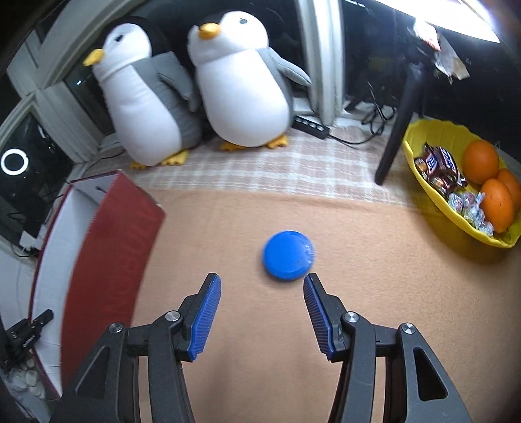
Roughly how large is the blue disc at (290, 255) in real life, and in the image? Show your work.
True size ≈ 5.0 cm
Edge pixels: (263, 255), (314, 255)
Size in pixels = 314 − 263 = 51 px
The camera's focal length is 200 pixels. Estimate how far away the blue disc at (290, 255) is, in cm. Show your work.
Distance from the camera = focal length × true size ÷ size in pixels = 200 × 5.0 ÷ 51 = 19.6 cm
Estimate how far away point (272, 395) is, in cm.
14.1
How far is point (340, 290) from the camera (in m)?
0.177
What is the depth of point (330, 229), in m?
0.208
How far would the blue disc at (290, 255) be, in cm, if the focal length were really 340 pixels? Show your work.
Distance from the camera = focal length × true size ÷ size in pixels = 340 × 5.0 ÷ 51 = 33.3 cm
